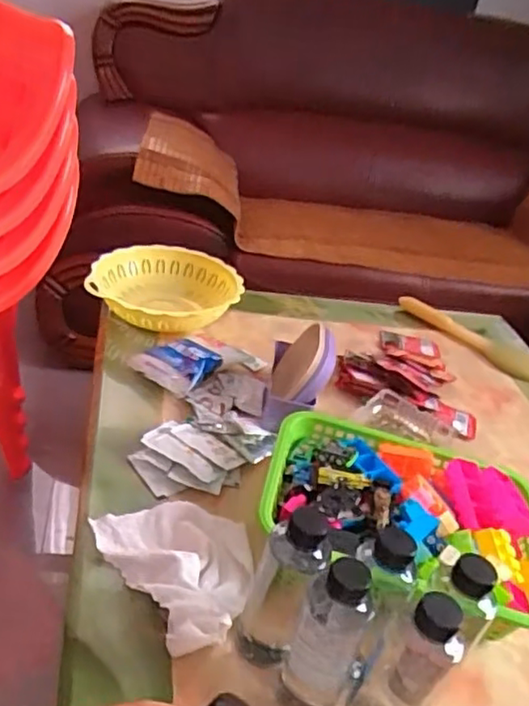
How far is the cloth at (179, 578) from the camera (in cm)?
66.0
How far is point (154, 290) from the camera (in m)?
1.044
